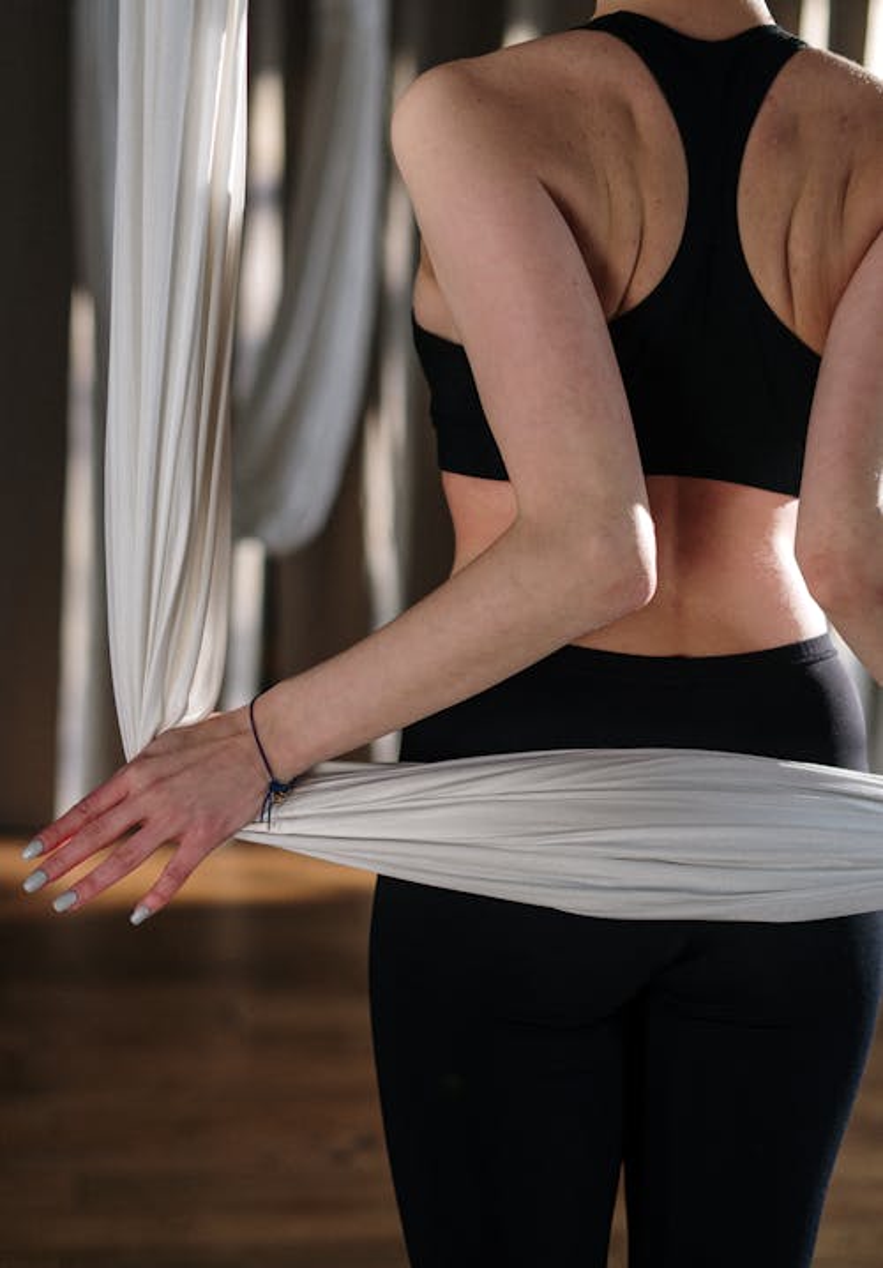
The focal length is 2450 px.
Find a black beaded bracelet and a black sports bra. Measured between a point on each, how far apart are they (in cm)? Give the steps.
Black beaded bracelet: at (274, 783), depth ≈ 154.4 cm
Black sports bra: at (694, 309), depth ≈ 146.4 cm
Offset across the image ≈ 38.6 cm
Depth offset = 154.4 - 146.4 = 8.0 cm
Total distance = √(offset across the image² + depth offset²) = √(38.6² + 8.0²) = 39.4 cm
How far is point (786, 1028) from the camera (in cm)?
154.7
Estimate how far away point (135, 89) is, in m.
1.654
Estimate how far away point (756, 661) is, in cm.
152.9
